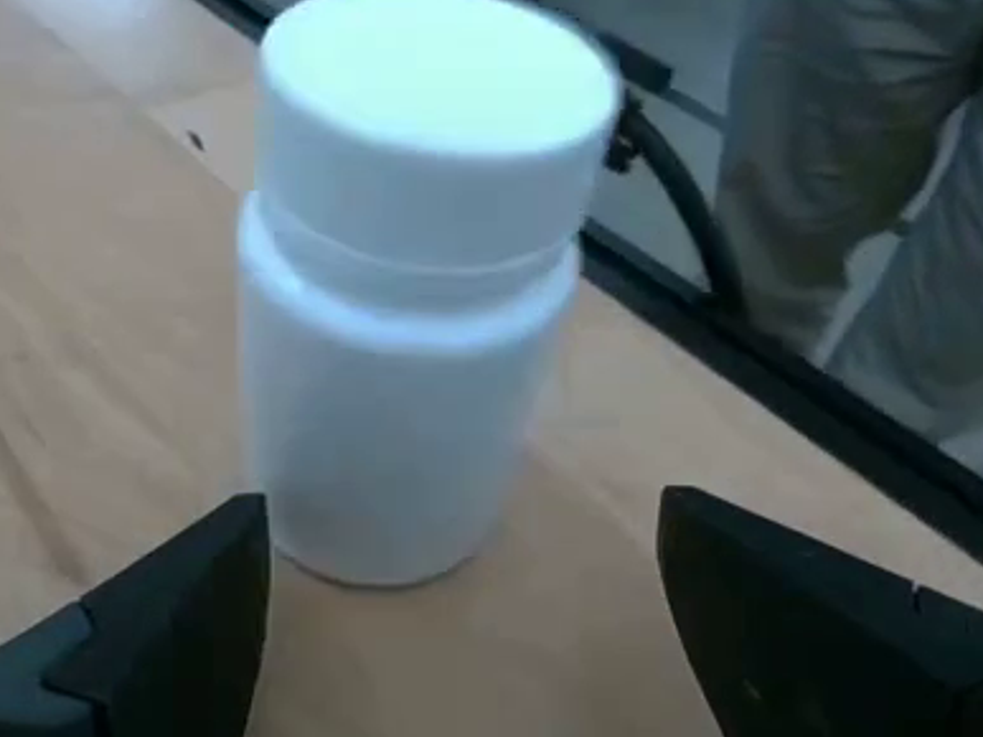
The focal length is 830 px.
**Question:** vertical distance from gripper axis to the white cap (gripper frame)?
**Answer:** 54 mm up relative to the gripper axis.

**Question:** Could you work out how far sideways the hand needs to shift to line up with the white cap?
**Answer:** I'd say 5 mm left.

